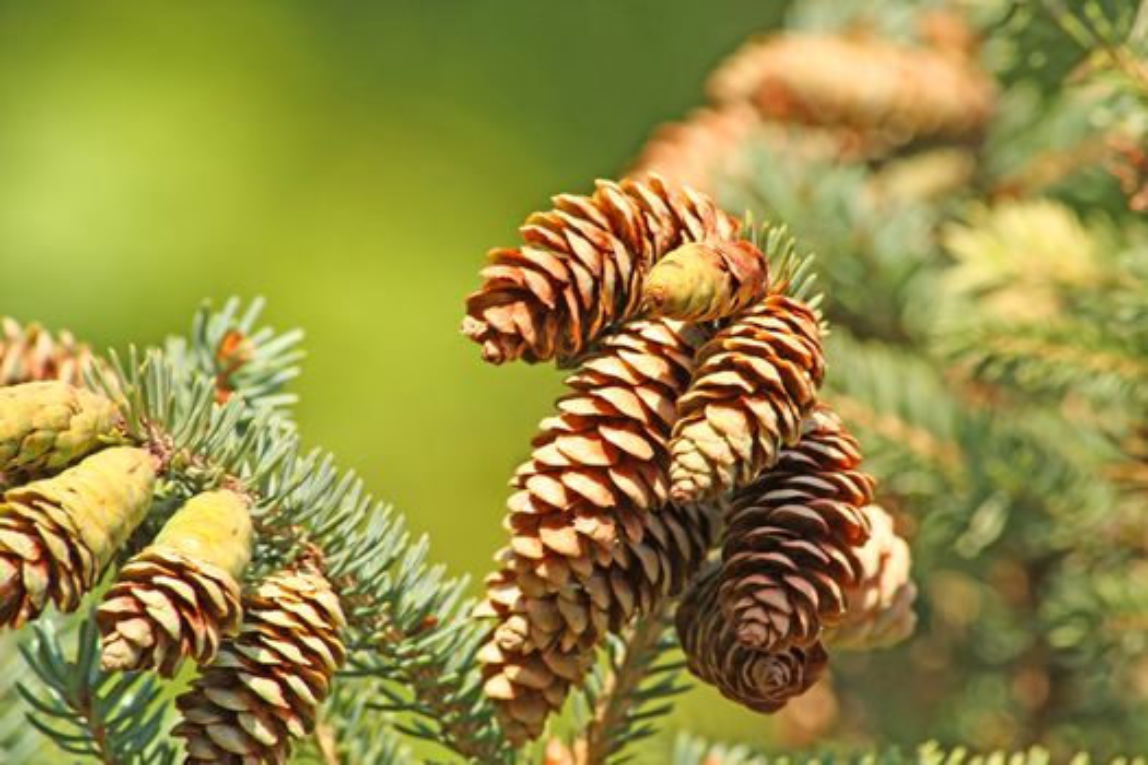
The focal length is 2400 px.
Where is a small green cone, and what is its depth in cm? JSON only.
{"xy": [180, 589], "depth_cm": 45.0}
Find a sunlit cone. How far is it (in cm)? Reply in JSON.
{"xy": [591, 523], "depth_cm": 47.5}
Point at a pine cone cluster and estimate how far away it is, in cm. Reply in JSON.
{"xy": [670, 466], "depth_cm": 47.3}
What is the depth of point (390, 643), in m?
0.510
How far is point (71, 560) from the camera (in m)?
0.455
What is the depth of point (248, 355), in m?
0.571
